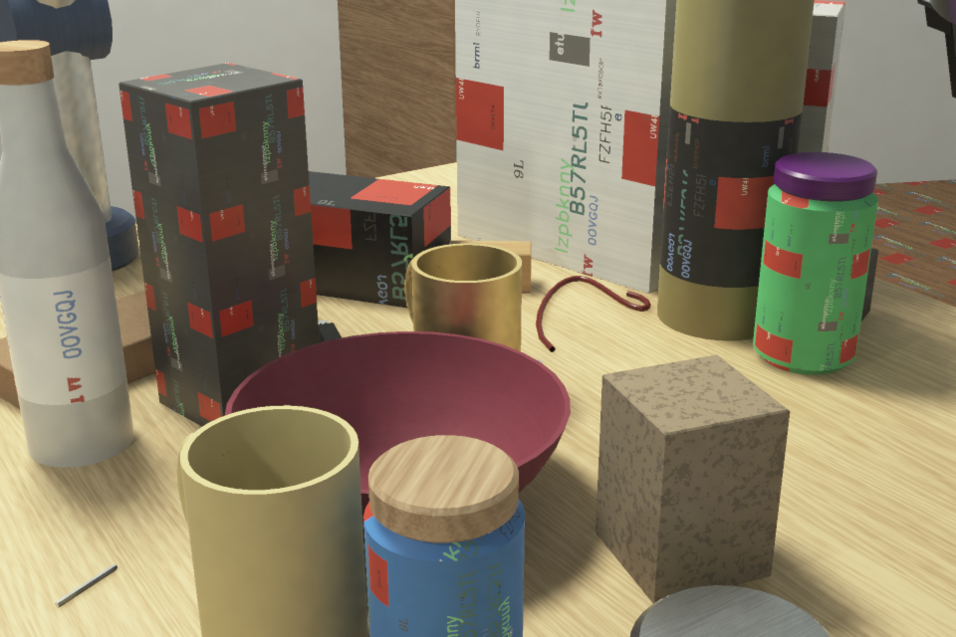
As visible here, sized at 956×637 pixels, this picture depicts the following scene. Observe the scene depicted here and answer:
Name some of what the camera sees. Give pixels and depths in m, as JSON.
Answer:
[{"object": "mug", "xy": [276, 534], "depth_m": 0.453}]

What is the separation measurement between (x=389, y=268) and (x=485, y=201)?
15.1 centimetres

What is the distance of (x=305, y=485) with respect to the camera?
0.450 m

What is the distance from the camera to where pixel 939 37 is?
3.473 m

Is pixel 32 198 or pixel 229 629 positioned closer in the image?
pixel 229 629

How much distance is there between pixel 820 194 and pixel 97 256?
42.5 centimetres

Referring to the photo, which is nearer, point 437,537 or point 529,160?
point 437,537

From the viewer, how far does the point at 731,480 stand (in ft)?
1.741

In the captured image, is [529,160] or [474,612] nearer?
[474,612]

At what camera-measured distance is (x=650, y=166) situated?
33.61 inches

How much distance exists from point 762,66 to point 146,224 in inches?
15.37

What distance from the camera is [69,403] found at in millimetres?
645

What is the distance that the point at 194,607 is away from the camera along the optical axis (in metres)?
0.544

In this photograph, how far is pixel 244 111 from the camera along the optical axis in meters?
0.632

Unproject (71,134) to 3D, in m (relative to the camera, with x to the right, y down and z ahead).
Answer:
(-0.313, -0.141, 0.898)

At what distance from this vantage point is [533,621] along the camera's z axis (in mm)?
534

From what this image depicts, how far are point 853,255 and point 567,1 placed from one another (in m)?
0.289

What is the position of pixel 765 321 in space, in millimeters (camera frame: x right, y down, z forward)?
(189, 2, 766)
